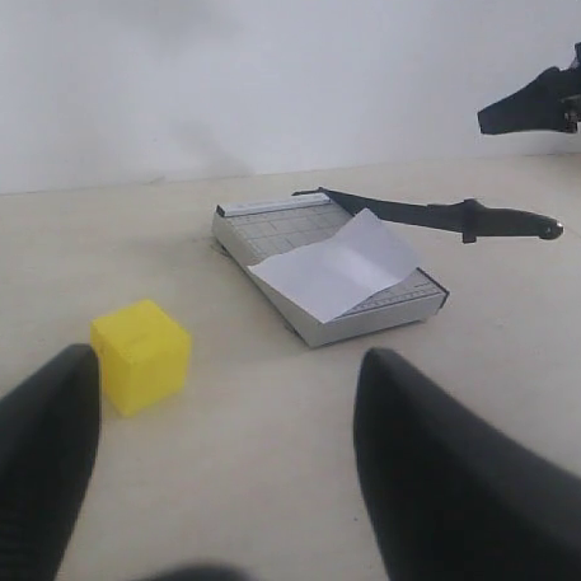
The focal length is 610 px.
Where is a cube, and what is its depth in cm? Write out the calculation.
Position in the image: (140, 356)
Edge pixels: (124, 308), (161, 401)
Apparent size = sqrt((161 - 124)**2 + (401 - 308)**2) = 100 px
Real size ~ 8.7 cm
Depth = focal length * real size / apparent size = 610 * 8.7 / 100 = 53.1 cm
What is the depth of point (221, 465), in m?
0.49
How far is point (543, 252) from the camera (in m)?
0.88
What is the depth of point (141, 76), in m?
0.76
